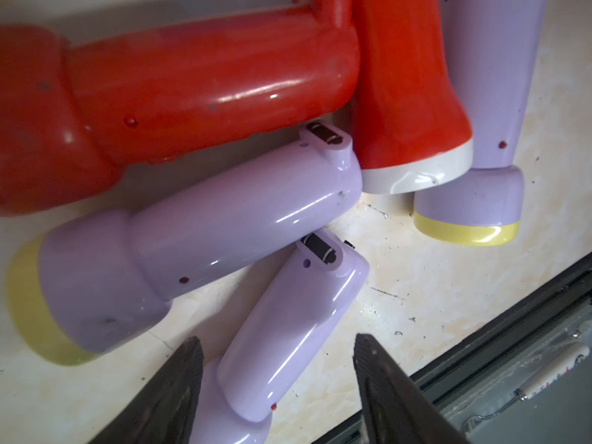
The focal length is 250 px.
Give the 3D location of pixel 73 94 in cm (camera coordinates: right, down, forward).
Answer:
(-5.6, -3.0, 5.6)

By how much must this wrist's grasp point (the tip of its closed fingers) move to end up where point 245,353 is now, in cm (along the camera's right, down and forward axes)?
(-1.6, 1.0, 2.0)

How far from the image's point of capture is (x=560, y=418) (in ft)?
1.089

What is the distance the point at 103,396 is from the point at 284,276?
4.58 inches

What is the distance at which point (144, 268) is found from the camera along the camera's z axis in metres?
0.076

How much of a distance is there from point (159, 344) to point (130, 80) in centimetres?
12.2

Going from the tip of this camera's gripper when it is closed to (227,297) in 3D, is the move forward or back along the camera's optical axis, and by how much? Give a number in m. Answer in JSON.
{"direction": "forward", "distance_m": 0.038}

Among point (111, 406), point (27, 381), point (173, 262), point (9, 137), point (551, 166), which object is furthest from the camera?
point (551, 166)

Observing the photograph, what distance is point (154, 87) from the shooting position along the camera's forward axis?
6.4 centimetres

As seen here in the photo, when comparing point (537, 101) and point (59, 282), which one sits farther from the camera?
point (537, 101)

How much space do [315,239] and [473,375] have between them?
24.4cm

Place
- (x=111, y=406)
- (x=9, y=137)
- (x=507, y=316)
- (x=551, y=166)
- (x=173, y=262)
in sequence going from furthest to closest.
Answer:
(x=507, y=316) → (x=551, y=166) → (x=111, y=406) → (x=173, y=262) → (x=9, y=137)

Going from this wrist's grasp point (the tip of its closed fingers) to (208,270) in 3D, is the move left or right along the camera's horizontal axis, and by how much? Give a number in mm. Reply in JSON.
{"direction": "left", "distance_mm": 23}

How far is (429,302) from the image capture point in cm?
19.8

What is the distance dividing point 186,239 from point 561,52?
240 millimetres

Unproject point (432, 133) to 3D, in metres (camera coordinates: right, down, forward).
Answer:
(0.049, -0.030, 0.093)

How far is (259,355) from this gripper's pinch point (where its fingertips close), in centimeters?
2.2

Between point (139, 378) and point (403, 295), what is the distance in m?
0.173

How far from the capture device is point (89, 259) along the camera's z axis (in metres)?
0.069

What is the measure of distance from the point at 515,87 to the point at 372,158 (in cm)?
6.9

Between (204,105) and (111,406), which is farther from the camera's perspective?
(111,406)

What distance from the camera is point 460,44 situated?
0.107m

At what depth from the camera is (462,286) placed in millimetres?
206

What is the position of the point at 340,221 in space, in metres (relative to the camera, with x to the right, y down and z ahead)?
(0.025, -0.001, 0.145)

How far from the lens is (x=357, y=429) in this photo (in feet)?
0.710

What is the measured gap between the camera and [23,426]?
0.117 m

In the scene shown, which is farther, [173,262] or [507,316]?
[507,316]
